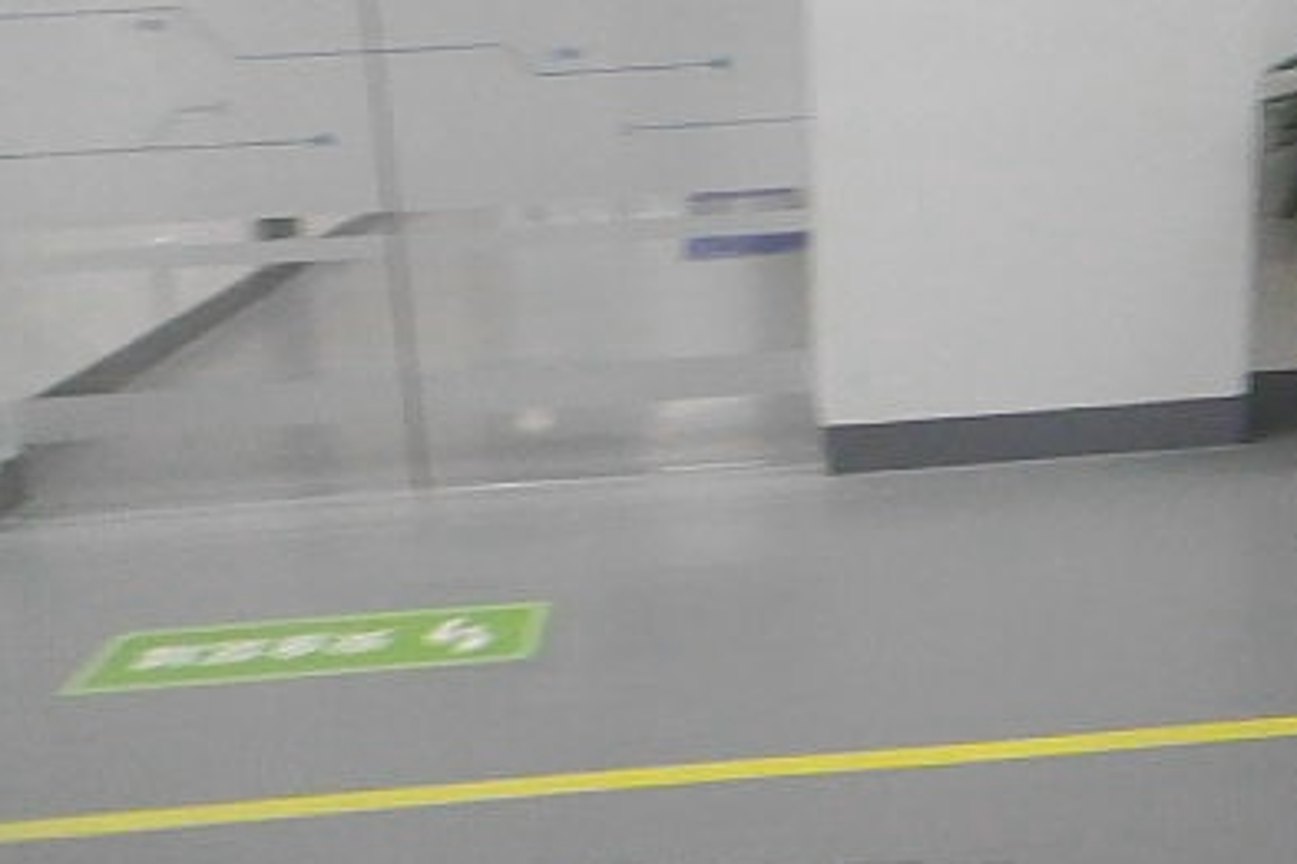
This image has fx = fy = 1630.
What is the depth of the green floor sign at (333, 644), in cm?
270.2
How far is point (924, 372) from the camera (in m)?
3.541
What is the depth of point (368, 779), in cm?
224.7
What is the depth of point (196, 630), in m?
2.850
